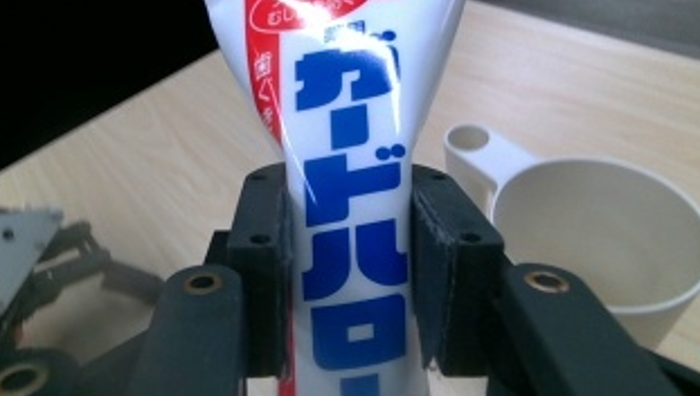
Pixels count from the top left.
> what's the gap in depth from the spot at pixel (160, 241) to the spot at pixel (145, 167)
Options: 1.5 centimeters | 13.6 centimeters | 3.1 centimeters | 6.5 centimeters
6.5 centimeters
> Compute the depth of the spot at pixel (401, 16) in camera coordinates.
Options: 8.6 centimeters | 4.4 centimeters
8.6 centimeters
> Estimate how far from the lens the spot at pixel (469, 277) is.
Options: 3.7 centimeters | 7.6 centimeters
7.6 centimeters
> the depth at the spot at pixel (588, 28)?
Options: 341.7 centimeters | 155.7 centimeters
155.7 centimeters
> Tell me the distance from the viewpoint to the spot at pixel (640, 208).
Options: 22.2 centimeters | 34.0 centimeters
22.2 centimeters
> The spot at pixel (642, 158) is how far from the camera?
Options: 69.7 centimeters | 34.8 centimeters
34.8 centimeters
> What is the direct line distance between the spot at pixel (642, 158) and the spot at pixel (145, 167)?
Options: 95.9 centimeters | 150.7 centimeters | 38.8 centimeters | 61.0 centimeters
38.8 centimeters
